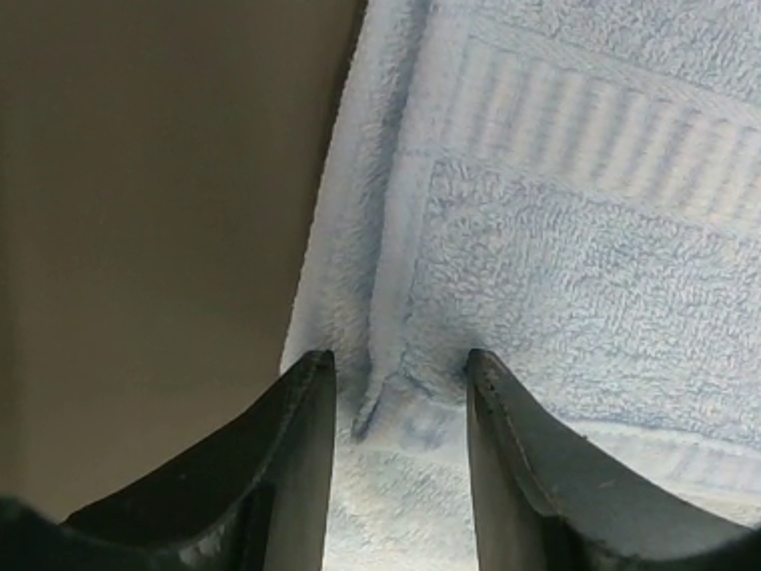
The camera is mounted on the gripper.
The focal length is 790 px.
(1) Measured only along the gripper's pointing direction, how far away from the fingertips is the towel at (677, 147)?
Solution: 29 mm.
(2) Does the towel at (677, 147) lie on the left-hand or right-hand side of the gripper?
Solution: For the towel at (677, 147), it's right.
